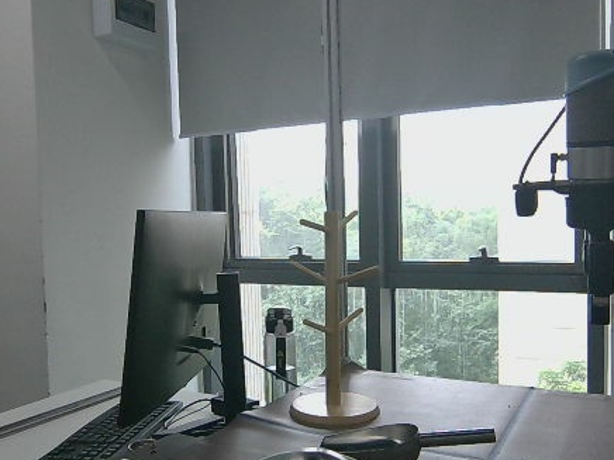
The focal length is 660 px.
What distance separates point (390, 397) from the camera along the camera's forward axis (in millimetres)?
1197

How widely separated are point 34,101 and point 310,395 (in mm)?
1639

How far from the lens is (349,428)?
1.02 meters

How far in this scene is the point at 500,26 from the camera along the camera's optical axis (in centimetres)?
245.8

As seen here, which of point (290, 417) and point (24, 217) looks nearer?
point (290, 417)

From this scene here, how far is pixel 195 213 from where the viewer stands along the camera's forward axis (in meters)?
1.17

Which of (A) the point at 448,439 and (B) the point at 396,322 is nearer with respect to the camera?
(A) the point at 448,439

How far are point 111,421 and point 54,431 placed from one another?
0.402 ft

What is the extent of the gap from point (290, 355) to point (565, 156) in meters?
0.76

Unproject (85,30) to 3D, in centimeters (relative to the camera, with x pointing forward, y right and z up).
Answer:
(252.2, -85.7, 77.2)

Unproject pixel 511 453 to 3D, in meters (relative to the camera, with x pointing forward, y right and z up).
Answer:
(0.906, 0.282, -0.309)

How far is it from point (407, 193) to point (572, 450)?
80.86 inches

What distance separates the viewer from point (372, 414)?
106.9cm

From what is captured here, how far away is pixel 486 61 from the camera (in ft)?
8.16

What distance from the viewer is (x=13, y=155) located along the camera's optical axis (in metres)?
2.31

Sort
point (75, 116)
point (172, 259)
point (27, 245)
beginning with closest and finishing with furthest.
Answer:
1. point (172, 259)
2. point (27, 245)
3. point (75, 116)

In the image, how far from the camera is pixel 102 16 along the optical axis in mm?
2568

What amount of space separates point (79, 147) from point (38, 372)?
854 mm

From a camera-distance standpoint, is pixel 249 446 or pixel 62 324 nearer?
pixel 249 446

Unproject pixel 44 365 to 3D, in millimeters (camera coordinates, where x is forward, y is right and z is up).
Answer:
(2294, -944, -486)

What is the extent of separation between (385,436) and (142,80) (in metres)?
2.33

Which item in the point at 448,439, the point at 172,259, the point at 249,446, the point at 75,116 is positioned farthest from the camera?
the point at 75,116

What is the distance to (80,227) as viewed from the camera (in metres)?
2.46
